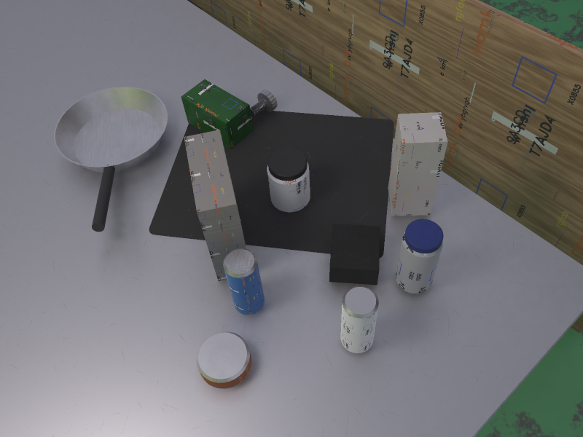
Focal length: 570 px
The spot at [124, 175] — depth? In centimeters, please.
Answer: 117 cm
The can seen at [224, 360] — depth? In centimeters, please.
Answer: 89 cm
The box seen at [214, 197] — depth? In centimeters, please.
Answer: 86 cm
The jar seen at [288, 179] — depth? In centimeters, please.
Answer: 101 cm
